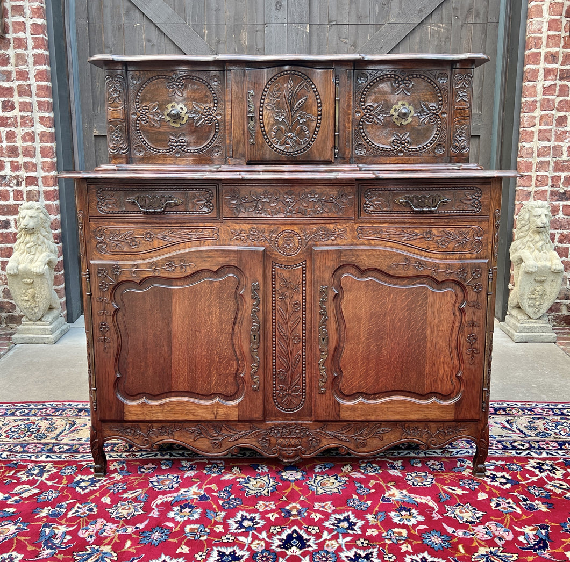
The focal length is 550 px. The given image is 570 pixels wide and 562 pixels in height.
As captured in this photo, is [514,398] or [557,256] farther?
[557,256]

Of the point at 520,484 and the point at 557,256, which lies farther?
the point at 557,256

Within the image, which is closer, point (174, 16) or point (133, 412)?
point (133, 412)

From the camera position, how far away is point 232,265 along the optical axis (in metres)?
2.09

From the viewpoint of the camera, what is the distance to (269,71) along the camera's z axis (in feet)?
6.64

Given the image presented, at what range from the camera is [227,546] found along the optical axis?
1811 mm

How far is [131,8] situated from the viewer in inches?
152

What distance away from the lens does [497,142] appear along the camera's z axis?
158 inches

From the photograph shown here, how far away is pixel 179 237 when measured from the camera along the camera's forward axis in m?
2.08

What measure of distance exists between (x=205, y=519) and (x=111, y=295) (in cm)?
90

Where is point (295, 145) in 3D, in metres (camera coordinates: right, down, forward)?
(0.04, -0.52, 2.08)

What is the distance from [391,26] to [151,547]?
3587 mm

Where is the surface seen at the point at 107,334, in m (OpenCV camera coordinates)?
(-0.69, 0.21, 2.13)

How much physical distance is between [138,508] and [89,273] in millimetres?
895

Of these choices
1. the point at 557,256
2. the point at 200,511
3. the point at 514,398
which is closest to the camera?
the point at 200,511

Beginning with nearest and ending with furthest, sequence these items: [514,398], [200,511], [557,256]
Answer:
[200,511] < [514,398] < [557,256]

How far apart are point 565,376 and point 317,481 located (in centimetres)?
182

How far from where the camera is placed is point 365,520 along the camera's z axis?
1.94 metres

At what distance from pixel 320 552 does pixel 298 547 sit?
76 mm

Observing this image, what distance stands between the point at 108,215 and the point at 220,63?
2.31 feet

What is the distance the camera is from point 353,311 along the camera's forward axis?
2.12 metres

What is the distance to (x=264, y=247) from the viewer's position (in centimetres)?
208

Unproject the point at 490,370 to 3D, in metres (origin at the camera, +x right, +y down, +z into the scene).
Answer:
(0.79, 0.34, 2.11)
